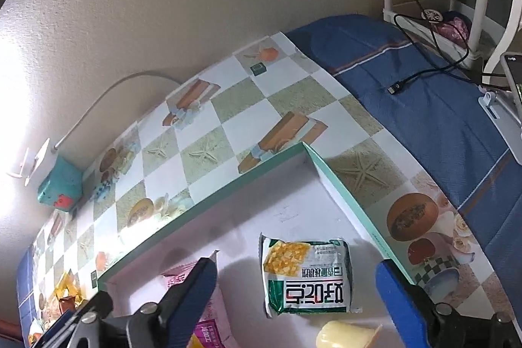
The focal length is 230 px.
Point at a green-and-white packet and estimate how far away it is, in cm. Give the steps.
Location: (309, 276)
Opposite edges: (262, 277), (351, 271)
Apparent size = sqrt((351 - 262)^2 + (277 - 271)^2) = 89 px
True size ≈ 6.5 cm
Distance from the camera = focal length * true size / apparent size = 230 * 6.5 / 89 = 16.8 cm
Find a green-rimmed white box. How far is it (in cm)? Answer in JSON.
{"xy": [328, 172], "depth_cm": 19.5}
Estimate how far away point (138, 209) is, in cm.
25.8
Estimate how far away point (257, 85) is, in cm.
29.4
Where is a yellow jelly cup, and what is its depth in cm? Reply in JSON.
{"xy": [347, 345], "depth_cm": 13.0}
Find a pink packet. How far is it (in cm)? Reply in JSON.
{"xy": [210, 343], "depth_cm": 14.2}
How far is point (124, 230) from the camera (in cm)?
25.1
